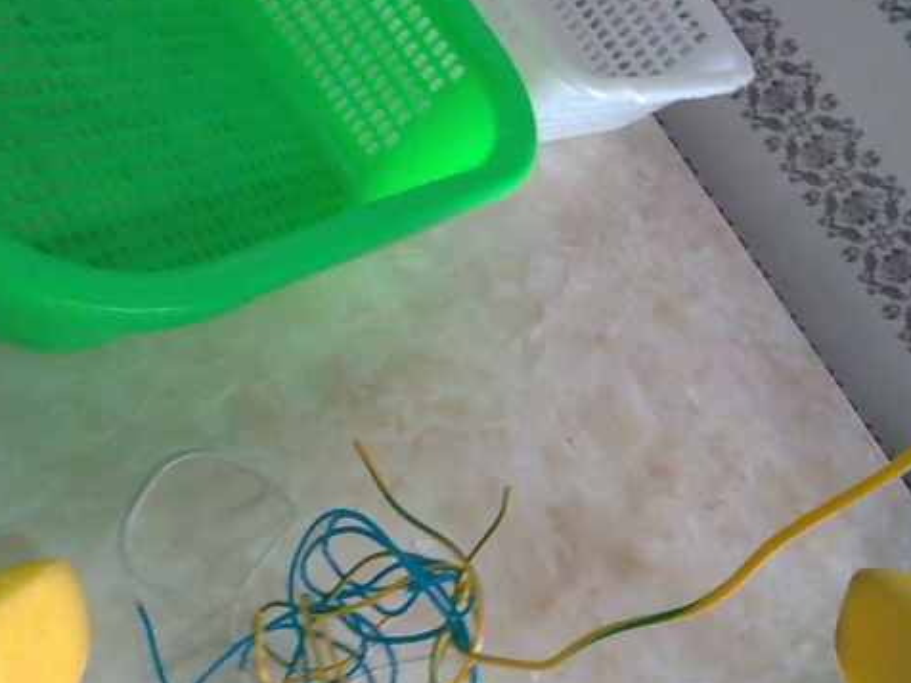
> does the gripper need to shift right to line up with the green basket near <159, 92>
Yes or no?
no
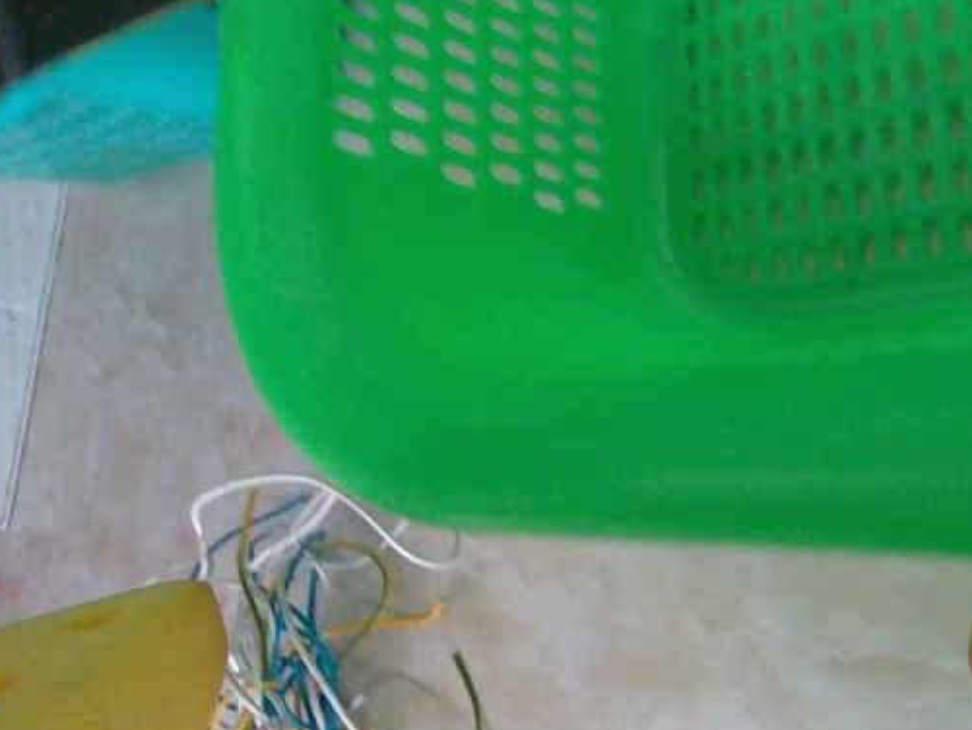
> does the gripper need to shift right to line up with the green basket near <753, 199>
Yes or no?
yes
